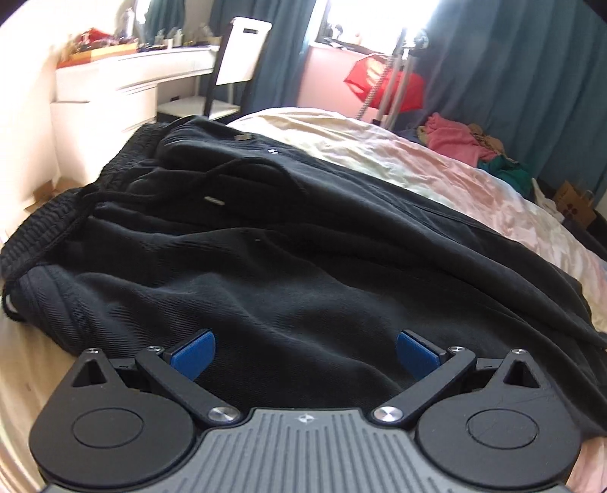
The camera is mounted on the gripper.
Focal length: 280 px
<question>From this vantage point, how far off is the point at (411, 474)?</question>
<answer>about 4.1 cm</answer>
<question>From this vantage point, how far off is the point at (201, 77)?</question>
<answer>about 162.4 cm</answer>
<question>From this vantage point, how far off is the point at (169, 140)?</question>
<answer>about 34.0 cm</answer>
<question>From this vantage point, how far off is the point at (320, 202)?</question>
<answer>about 30.8 cm</answer>
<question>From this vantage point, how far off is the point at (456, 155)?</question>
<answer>about 133.3 cm</answer>
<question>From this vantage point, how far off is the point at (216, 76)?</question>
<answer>about 111.0 cm</answer>
